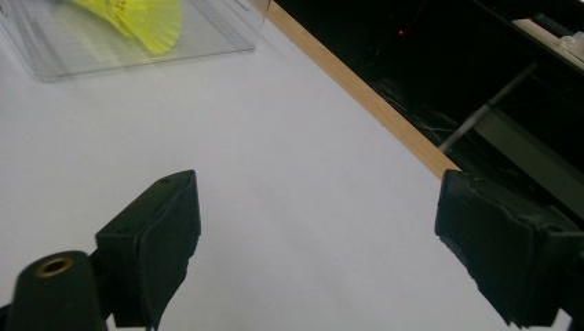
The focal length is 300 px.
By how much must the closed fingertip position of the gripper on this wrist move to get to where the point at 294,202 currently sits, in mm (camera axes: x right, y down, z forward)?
(-6, 25, 167)

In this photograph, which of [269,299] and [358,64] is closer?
[269,299]

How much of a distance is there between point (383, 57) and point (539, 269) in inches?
80.90

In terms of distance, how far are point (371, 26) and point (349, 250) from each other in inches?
57.87

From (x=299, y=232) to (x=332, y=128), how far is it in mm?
158

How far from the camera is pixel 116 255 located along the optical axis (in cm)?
6.0

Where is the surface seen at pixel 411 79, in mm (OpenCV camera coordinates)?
(744, -540, 1842)

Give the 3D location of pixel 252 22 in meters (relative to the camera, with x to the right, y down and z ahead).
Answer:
(-0.047, -0.179, 0.371)

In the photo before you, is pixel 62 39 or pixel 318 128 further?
pixel 318 128

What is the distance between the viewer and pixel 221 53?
15.02 inches

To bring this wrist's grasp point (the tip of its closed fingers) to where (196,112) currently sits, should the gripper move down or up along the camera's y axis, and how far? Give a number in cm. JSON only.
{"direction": "up", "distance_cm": 6.4}

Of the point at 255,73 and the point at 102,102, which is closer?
the point at 102,102

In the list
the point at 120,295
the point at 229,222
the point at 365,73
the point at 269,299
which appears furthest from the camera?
the point at 365,73

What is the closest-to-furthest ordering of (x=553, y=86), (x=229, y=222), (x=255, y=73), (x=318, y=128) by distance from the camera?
1. (x=229, y=222)
2. (x=318, y=128)
3. (x=255, y=73)
4. (x=553, y=86)

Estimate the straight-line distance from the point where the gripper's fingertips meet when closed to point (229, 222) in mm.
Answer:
147

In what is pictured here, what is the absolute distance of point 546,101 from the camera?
1358mm

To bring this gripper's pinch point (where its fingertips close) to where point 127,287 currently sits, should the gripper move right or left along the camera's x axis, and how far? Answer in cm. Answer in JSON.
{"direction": "left", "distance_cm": 4.3}

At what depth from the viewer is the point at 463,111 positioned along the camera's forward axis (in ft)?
5.172

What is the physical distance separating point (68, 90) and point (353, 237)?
290 millimetres

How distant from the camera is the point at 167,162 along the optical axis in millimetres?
256

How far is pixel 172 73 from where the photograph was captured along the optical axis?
12.89 inches

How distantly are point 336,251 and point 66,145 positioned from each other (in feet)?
0.775

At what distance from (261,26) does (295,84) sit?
0.282ft

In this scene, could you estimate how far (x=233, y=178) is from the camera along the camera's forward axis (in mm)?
271

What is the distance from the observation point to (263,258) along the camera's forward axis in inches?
9.20

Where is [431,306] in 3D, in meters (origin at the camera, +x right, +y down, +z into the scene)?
(0.124, 0.123, 0.262)

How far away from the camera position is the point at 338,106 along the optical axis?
0.406 metres
